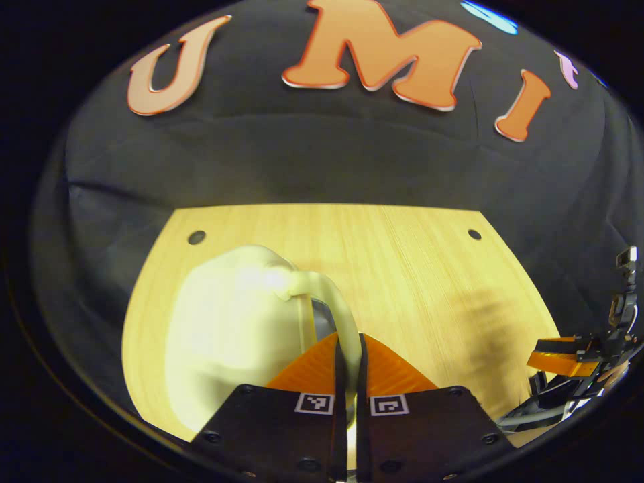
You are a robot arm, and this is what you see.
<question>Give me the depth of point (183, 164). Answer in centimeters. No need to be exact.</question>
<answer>47cm</answer>
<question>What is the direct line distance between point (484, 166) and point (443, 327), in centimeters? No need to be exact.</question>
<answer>53cm</answer>
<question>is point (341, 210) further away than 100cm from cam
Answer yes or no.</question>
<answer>no</answer>
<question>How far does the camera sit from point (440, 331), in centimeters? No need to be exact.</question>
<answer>36cm</answer>
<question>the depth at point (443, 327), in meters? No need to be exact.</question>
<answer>0.37m</answer>
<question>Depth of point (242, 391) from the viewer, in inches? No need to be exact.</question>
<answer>3in</answer>
